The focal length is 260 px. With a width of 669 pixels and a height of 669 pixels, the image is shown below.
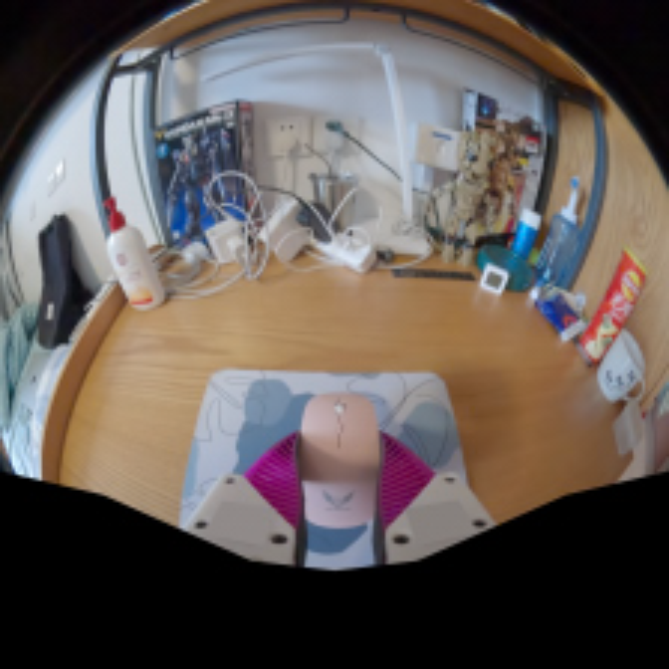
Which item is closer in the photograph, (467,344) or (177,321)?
(467,344)

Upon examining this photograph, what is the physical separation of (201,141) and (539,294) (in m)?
0.688

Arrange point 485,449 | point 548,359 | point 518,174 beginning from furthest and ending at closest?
point 518,174
point 548,359
point 485,449

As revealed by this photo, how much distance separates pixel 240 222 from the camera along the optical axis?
0.442m

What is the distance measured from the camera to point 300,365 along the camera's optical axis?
0.291m

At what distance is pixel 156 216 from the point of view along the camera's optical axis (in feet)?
1.504

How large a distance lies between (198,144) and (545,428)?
69.2cm

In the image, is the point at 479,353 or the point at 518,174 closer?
the point at 479,353

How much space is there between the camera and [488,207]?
1.403ft

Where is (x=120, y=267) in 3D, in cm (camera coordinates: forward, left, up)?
(29.1, 33.5, 10.3)

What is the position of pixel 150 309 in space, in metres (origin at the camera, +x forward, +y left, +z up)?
(0.360, 0.312, 0.041)

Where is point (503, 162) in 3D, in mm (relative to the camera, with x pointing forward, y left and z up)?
(346, -334, 340)

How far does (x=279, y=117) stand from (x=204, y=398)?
50.6 centimetres

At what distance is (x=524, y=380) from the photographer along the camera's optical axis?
270 mm

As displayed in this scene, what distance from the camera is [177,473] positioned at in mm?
194

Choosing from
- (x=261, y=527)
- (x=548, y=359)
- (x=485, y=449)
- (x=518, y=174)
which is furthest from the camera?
(x=518, y=174)

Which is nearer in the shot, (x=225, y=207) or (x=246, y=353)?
(x=246, y=353)

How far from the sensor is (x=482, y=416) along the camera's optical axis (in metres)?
0.242

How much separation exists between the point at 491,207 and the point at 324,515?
0.583 meters

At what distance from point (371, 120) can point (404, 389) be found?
0.487 m

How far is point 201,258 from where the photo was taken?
456 millimetres

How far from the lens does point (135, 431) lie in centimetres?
21.8

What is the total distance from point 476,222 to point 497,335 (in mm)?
239
